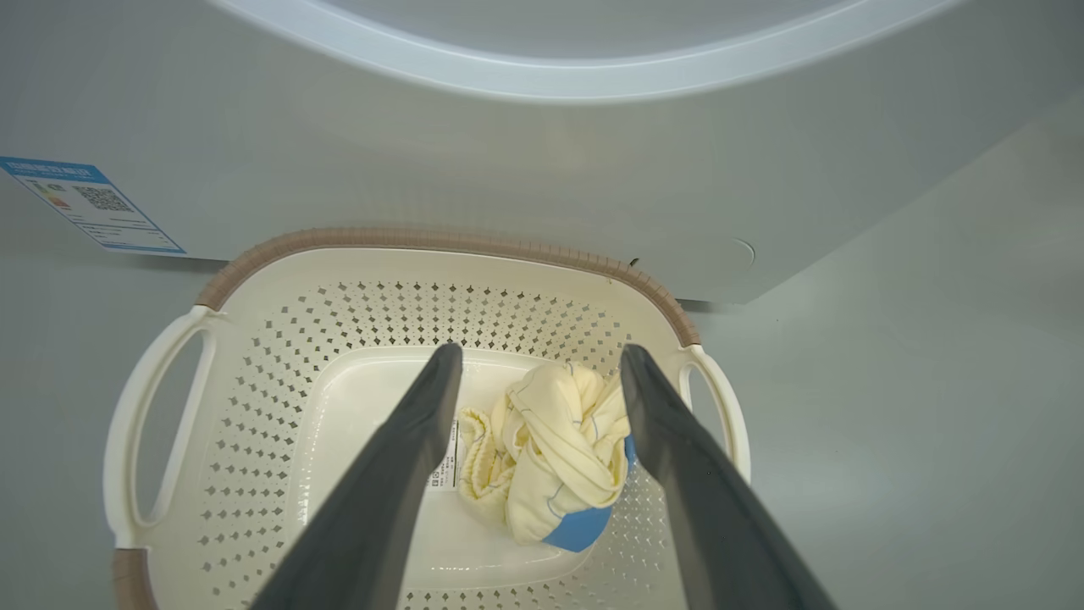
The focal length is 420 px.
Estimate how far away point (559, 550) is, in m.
0.291
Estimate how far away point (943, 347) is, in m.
0.498
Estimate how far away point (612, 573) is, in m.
0.260
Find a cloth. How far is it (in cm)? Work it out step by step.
Position in the image: (544, 471)
Edge pixels: (514, 384), (577, 510)
Apparent size = √((577 - 514)² + (510 - 384)²) = 141 px
Actual size ≈ 8.4 cm
Depth = focal length × actual size / apparent size = 420 × 8.4 / 141 = 25.0 cm
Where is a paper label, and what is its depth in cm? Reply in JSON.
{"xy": [107, 225], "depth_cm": 25.4}
